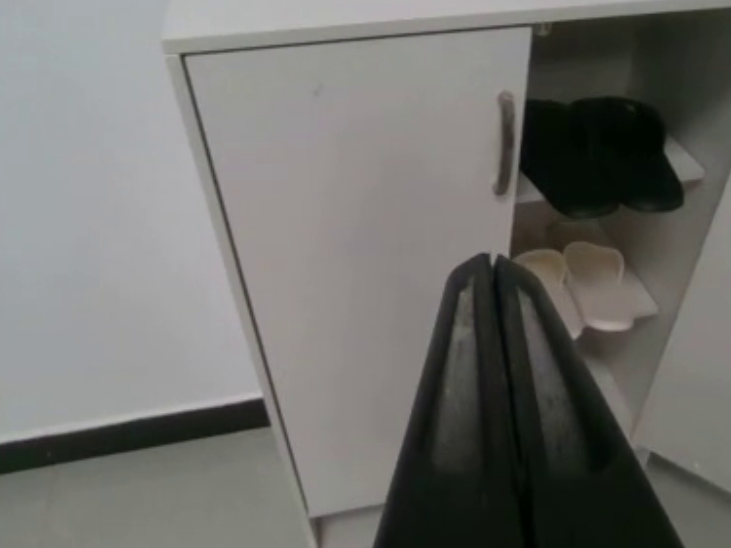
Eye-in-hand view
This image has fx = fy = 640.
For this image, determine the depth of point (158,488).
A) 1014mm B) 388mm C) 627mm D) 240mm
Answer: A) 1014mm
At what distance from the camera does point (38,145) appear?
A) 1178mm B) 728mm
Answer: B) 728mm
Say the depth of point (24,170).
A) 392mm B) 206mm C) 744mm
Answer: C) 744mm
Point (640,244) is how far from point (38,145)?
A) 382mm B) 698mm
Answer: B) 698mm
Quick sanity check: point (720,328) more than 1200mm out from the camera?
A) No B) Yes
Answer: A) No
